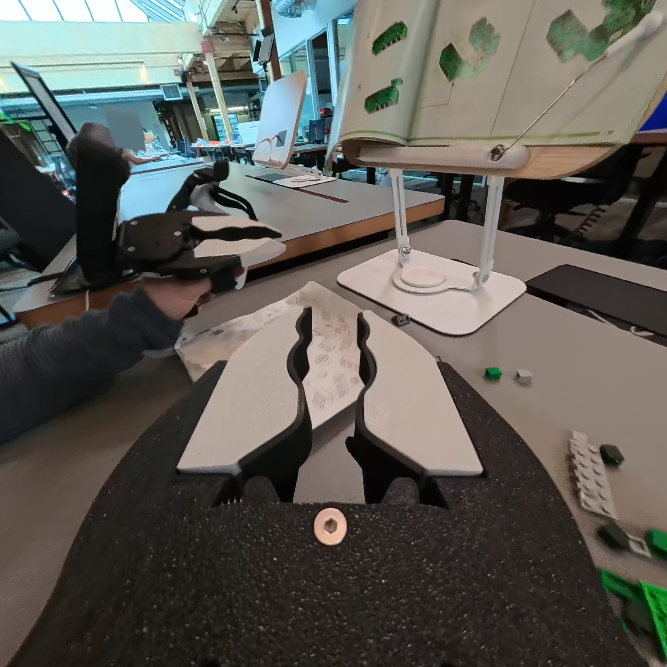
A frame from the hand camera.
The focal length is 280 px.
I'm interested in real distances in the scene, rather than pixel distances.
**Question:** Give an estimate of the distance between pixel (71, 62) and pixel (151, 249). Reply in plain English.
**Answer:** Somewhere around 751.3 cm.

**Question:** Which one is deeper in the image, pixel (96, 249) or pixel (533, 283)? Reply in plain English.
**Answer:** Pixel (533, 283) lies farther out.

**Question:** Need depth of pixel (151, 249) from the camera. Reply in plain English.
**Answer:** Roughly 25.2 cm from the viewpoint.

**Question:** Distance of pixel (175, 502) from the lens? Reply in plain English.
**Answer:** Roughly 5.6 cm from the viewpoint.

